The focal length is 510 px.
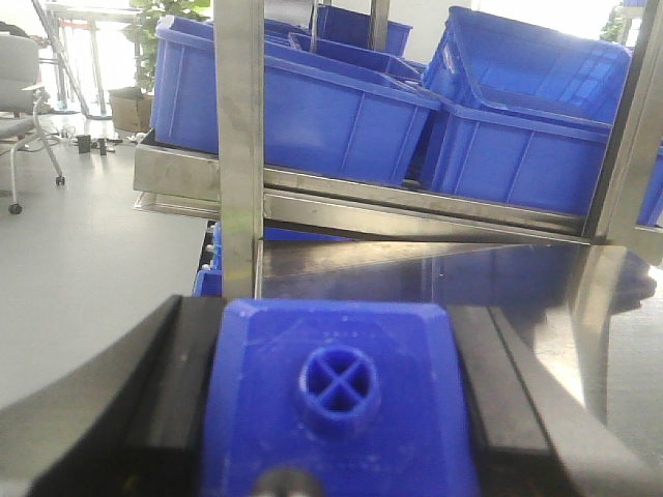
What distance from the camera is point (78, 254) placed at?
221.5 cm

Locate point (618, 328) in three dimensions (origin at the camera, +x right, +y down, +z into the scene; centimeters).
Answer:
(36.1, 12.5, 61.9)

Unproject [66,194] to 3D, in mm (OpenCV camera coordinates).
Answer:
(-1396, -171, 2877)

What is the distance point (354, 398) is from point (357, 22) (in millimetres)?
2551

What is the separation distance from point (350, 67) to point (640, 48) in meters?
0.467

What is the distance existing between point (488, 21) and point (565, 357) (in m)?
0.764

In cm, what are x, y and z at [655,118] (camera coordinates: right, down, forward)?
(51.9, -16.4, 79.5)

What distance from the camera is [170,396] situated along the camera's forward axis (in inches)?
3.30

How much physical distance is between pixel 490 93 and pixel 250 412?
45.88 inches

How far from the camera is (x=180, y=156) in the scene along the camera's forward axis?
0.753m

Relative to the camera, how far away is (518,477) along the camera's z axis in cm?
7.4

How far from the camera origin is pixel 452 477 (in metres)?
0.075

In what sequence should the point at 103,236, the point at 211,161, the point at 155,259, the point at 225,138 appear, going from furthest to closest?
the point at 103,236, the point at 155,259, the point at 211,161, the point at 225,138

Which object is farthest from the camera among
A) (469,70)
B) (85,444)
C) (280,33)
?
(280,33)

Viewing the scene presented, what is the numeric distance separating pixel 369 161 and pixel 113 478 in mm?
841

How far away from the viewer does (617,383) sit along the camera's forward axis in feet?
1.707

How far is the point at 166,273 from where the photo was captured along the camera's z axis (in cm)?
208.7

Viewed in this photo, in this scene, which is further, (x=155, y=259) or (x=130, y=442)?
(x=155, y=259)

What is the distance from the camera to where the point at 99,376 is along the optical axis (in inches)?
3.17

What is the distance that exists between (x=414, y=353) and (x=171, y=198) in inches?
29.41

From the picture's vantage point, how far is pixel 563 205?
914 millimetres

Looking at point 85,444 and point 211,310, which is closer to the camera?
point 85,444

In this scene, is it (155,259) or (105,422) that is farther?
(155,259)
